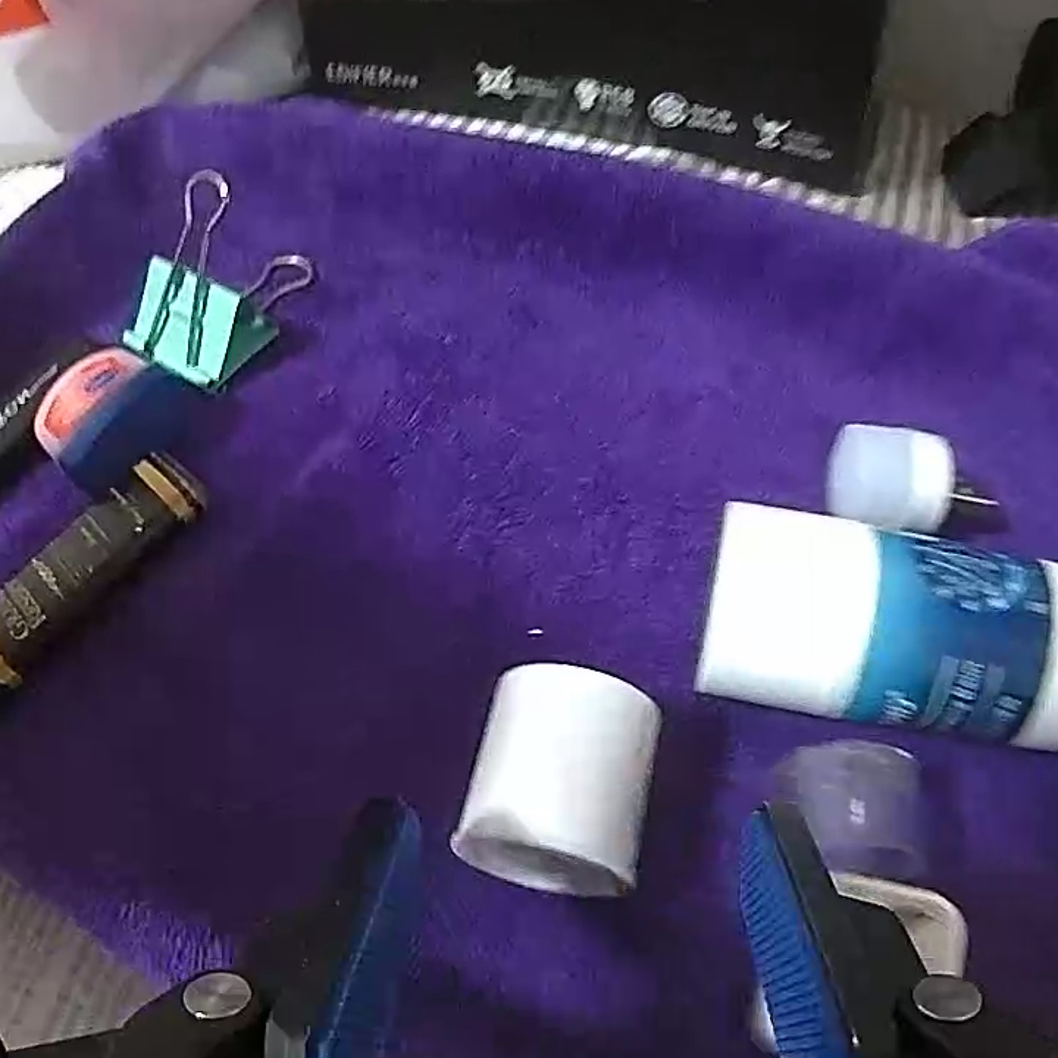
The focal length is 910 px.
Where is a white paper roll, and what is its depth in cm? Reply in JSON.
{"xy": [559, 791], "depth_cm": 13.7}
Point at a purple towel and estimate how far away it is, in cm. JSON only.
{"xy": [485, 453], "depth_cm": 20.6}
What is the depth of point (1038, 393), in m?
0.197
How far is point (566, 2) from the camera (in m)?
0.246
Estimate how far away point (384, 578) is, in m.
0.188
